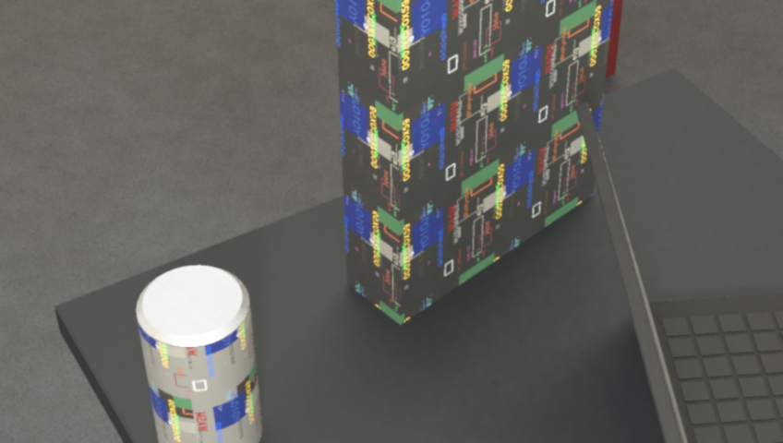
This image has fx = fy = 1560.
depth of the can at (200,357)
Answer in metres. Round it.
It's about 0.90 metres away.
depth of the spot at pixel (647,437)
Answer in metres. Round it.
It's about 0.99 metres away.
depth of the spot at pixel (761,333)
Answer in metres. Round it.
It's about 1.04 metres away.
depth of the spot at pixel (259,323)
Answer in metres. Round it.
It's about 1.07 metres away.
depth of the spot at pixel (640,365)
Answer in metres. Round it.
It's about 1.03 metres away.
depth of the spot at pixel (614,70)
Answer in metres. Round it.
It's about 2.77 metres away.
